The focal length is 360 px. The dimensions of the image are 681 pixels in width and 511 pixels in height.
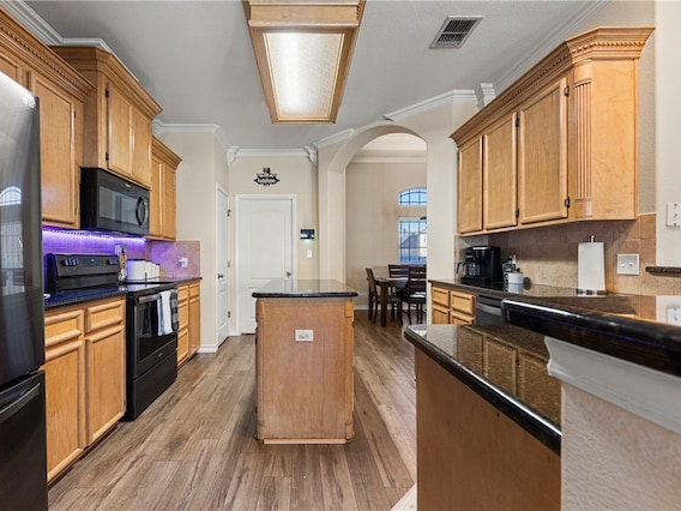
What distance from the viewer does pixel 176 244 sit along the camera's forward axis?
4.37 m

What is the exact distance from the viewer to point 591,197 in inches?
81.6

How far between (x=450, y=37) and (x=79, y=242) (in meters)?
3.30

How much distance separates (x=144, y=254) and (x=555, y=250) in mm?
4068

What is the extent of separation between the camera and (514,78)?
3.15 metres

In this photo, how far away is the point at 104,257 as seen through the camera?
108 inches

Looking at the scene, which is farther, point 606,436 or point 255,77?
point 255,77

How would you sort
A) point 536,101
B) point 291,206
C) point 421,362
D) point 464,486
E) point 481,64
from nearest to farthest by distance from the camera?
1. point 464,486
2. point 421,362
3. point 536,101
4. point 481,64
5. point 291,206

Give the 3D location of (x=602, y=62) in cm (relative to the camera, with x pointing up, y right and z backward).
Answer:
(107, 145, -205)

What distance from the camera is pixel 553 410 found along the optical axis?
62 cm

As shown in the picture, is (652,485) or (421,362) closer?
(652,485)

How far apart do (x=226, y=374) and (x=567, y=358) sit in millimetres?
3549

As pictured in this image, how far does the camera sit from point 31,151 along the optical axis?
1.37 m

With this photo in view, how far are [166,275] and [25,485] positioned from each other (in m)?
3.22

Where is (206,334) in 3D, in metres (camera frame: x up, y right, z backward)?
(-0.96, -1.64, -4.36)

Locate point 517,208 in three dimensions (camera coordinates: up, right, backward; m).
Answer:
(0.34, 1.28, -2.67)

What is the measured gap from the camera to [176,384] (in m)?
3.25

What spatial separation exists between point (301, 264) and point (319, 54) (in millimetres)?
3518

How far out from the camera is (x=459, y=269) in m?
3.46

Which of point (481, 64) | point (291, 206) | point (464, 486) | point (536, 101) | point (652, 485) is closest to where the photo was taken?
point (652, 485)

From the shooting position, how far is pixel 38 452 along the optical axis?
1.40m

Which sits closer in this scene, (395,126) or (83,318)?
(83,318)

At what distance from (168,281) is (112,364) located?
1.30m
